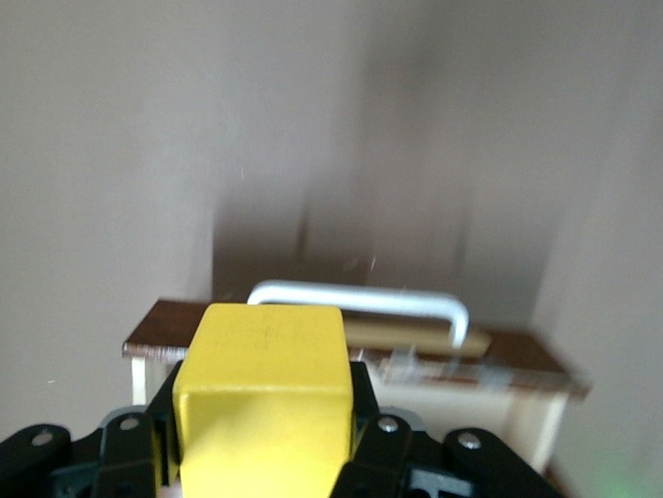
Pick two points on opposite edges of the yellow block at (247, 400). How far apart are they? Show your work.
True size ≈ 4.9 cm
Endpoints: (173, 400), (352, 400)
Size in pixels = 352 − 173 = 179 px
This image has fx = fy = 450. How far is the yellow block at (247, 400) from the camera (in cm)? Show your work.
Distance from the camera = focal length × true size ÷ size in pixels = 450 × 4.9 ÷ 179 = 12.3 cm
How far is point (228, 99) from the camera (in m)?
0.438
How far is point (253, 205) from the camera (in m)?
0.470
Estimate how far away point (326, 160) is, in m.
0.454
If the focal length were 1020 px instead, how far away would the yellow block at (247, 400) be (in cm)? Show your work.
Distance from the camera = focal length × true size ÷ size in pixels = 1020 × 4.9 ÷ 179 = 27.9 cm
